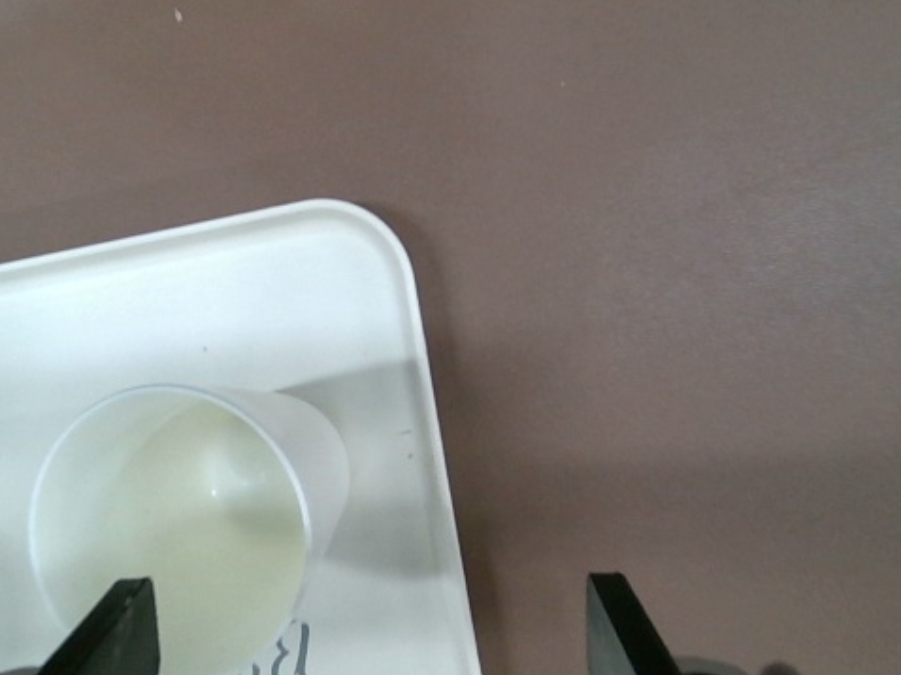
gripper pushed 25 centimeters where it points... still short of the white cup? (Y/N) -> N
State whether the white cup appears left or right of the gripper. -> left
